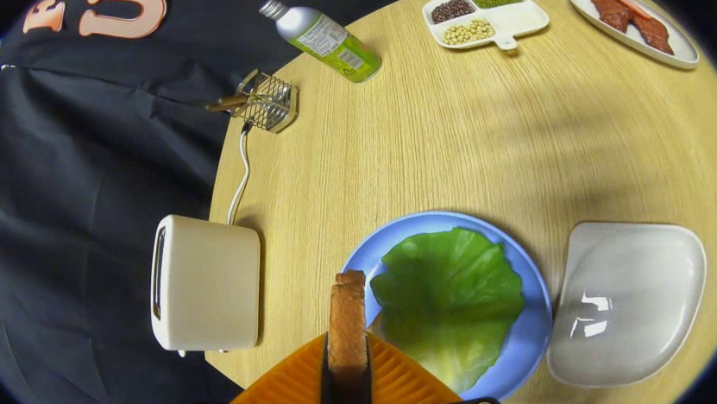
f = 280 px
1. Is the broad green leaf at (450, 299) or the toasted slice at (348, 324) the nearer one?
the toasted slice
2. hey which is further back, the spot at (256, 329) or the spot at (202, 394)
the spot at (202, 394)
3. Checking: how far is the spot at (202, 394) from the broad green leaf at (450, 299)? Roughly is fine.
approx. 39 inches
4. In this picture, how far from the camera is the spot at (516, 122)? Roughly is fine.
approx. 9 inches
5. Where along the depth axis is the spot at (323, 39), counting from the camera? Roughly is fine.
approx. 12 inches
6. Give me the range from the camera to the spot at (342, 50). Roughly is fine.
approx. 13 inches
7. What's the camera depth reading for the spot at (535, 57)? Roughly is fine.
approx. 9 inches
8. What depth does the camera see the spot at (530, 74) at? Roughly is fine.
approx. 9 inches
